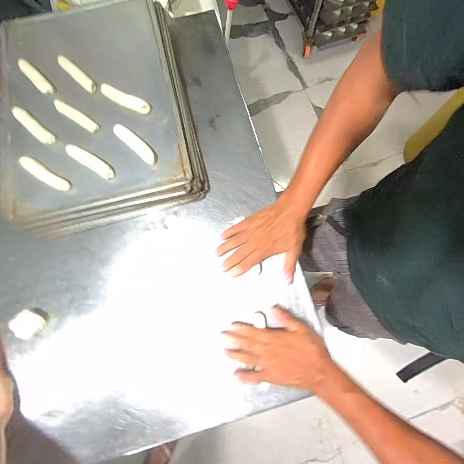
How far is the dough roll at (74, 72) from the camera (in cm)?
48.6
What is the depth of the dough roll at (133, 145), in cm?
45.2
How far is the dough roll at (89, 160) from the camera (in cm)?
44.7
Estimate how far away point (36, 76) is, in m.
0.474
